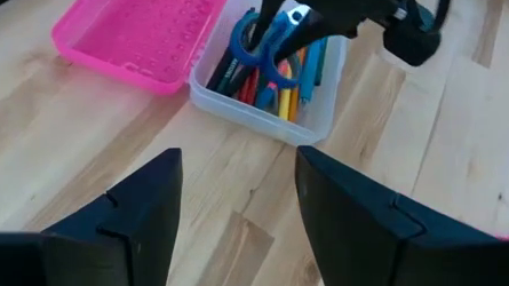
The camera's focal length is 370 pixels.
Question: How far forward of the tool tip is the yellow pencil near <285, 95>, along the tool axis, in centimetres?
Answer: 23.9

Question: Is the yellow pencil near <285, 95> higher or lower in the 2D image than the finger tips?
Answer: higher

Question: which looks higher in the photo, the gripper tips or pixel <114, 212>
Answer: the gripper tips

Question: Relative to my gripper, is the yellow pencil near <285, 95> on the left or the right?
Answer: right

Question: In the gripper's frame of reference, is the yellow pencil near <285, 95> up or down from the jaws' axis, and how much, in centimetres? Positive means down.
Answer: 6.0

